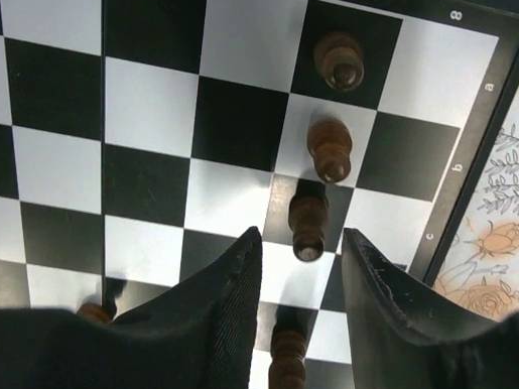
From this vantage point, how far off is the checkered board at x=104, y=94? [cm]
15.1 cm
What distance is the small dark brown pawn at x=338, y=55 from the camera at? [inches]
5.5 in
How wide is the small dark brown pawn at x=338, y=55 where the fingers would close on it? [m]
0.015 m
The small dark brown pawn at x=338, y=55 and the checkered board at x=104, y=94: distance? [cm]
8.2 cm
